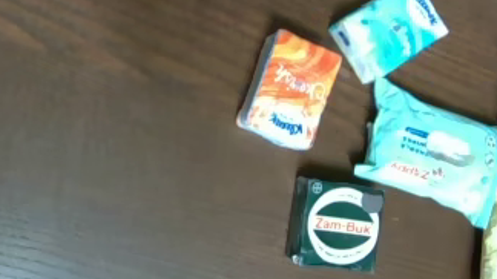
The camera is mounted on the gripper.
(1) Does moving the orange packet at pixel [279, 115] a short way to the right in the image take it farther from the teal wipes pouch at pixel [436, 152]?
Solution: No
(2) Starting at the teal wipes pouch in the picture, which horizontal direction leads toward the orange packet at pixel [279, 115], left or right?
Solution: Left
